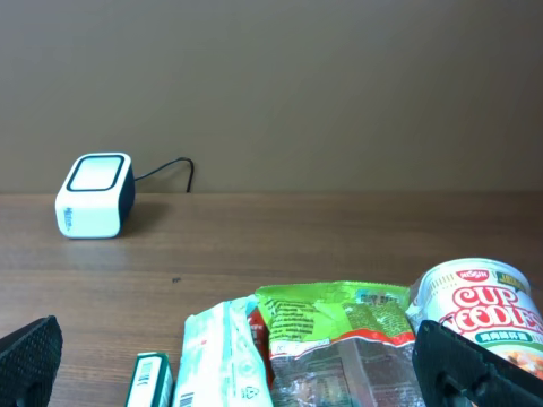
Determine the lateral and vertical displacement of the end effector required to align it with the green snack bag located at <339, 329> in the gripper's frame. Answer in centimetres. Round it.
right by 8 / down by 14
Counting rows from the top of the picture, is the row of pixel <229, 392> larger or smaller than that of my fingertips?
larger
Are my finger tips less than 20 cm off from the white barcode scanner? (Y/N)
N
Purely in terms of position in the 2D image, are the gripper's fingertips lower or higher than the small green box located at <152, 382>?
higher
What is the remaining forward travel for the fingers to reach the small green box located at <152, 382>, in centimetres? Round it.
11
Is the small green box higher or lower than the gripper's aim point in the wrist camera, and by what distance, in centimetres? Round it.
down by 15
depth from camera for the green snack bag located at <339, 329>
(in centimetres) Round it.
29
